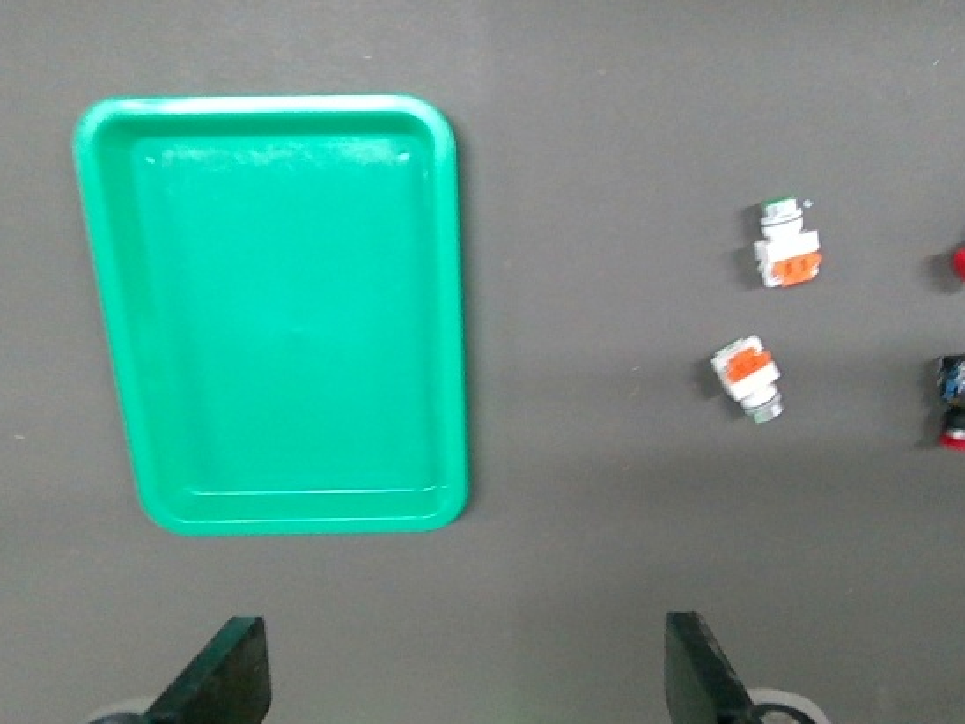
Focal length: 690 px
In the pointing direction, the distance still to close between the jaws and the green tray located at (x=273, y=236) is 37 centimeters.
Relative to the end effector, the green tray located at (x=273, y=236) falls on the left.
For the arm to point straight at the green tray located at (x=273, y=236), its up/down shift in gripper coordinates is 16 centimeters up.
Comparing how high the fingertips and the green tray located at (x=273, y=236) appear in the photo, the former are lower.
